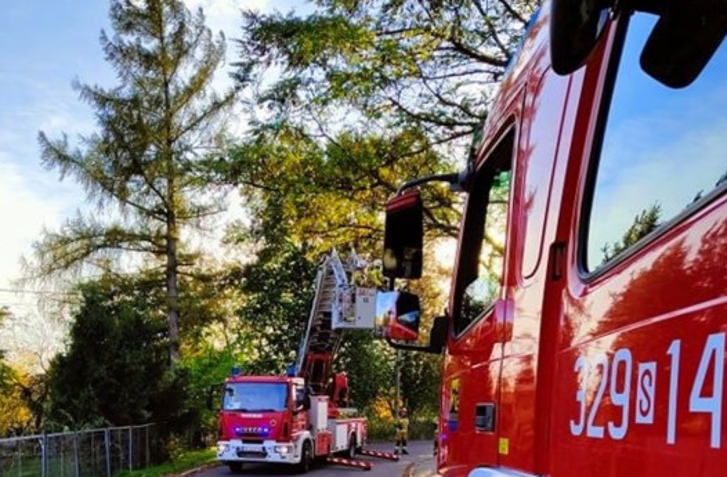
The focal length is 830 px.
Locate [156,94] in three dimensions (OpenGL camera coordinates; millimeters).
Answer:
(-7794, 5421, -30964)

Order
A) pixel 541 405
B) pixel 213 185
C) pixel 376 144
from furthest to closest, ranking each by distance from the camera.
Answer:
pixel 213 185
pixel 376 144
pixel 541 405

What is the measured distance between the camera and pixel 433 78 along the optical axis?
13764mm

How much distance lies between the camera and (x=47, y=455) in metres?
14.1

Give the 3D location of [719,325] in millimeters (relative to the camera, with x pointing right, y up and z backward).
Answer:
(618, -151, -1449)

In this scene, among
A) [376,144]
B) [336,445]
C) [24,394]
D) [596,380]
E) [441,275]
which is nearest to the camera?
[596,380]

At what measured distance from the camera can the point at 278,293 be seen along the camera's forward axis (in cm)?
3776

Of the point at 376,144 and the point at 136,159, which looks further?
the point at 136,159

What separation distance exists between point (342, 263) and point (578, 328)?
20226 mm

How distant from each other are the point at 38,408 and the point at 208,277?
36.2 feet

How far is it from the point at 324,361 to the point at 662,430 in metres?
22.6

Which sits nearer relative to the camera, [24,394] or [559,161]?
[559,161]

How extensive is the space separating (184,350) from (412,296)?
3096 cm

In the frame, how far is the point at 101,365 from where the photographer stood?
844 inches

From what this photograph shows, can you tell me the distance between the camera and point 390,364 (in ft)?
135

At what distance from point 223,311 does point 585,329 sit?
31.8 m

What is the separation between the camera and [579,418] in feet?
6.74

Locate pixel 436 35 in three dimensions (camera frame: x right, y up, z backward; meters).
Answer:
(1.10, 3.09, -12.58)

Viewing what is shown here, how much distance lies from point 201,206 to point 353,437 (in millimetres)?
11193

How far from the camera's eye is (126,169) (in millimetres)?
30402

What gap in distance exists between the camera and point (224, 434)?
65.6 feet

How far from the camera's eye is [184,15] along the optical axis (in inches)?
1250
